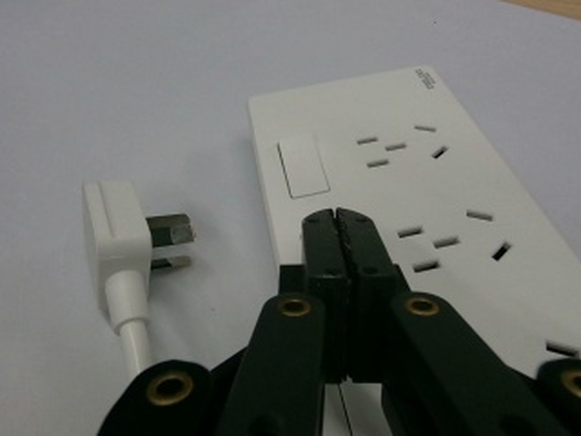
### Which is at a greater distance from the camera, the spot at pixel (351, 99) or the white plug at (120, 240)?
the spot at pixel (351, 99)

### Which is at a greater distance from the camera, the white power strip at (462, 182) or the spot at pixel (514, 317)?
the white power strip at (462, 182)

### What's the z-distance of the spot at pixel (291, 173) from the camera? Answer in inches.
approx. 5.5 inches

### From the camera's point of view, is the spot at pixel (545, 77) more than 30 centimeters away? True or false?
false

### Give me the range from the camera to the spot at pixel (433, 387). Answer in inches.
approx. 2.2 inches

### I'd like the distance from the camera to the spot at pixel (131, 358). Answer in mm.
approx. 107 millimeters

